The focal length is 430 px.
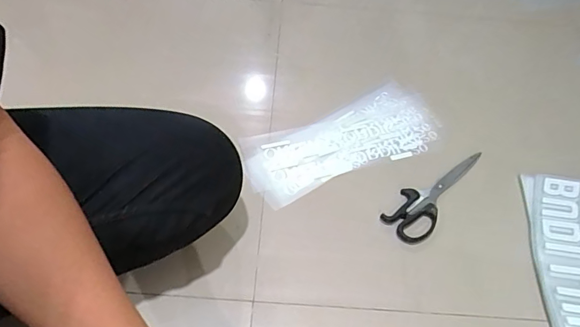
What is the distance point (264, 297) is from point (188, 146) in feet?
0.656

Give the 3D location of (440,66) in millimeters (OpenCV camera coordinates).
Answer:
(376, -242, 1073)

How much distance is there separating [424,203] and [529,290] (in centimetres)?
16.1

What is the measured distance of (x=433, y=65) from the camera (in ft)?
3.540

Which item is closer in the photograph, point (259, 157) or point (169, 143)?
point (169, 143)

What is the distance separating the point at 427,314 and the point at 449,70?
2.419 feet

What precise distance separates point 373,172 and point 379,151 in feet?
0.143

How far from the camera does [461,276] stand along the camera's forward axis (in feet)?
1.743

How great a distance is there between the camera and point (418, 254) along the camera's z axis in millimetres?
550

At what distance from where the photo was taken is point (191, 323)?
1.641 feet

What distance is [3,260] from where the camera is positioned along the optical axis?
0.992ft

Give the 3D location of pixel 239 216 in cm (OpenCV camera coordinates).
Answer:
(-6.5, 6.8, 55.4)

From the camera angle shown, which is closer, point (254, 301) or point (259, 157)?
point (254, 301)

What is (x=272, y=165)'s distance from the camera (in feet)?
2.031

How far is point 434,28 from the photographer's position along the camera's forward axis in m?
0.995

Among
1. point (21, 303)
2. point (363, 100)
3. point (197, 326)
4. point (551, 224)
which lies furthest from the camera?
point (363, 100)

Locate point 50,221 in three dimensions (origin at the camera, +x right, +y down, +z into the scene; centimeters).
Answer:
(-17.8, 4.3, 31.9)

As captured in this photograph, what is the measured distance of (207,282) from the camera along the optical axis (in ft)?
1.691

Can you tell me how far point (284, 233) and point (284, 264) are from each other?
4.3 cm

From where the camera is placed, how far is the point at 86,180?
39.0 centimetres

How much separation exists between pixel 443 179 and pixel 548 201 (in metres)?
0.142

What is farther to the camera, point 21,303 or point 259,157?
point 259,157

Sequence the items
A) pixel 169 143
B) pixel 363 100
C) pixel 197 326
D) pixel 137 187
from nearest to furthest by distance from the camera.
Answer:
1. pixel 137 187
2. pixel 169 143
3. pixel 197 326
4. pixel 363 100
